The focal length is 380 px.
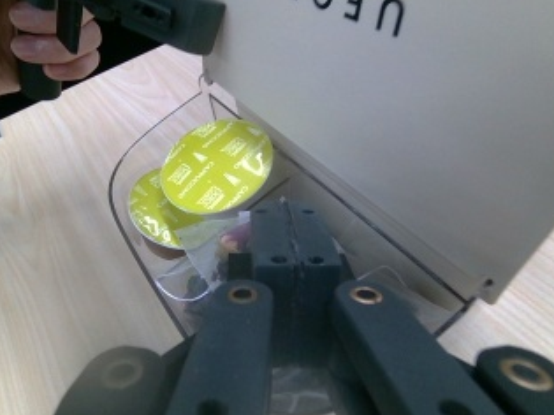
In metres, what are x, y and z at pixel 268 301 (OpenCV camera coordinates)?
(-0.002, 0.018, 0.071)

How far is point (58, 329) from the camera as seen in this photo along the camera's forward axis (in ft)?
0.818

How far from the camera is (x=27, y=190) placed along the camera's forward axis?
0.339m

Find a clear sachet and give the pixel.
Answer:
(206, 257)

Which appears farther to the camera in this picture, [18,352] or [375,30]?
[18,352]

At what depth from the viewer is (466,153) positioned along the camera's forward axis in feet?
0.327

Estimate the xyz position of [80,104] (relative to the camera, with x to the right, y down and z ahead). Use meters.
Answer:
(-0.227, -0.119, 0.424)

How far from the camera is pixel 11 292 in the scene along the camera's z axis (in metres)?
0.270

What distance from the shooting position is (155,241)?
0.571 feet

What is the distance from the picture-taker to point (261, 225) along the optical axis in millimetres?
103

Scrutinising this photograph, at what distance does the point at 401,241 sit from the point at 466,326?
0.445 ft

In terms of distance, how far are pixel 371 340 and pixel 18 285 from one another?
0.988 ft

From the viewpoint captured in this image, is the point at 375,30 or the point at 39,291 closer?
the point at 375,30

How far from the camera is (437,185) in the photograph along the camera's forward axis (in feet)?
0.363

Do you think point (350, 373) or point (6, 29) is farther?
point (6, 29)

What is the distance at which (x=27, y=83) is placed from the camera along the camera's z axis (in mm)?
219

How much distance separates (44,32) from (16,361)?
204mm

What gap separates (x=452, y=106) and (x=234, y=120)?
10.9cm
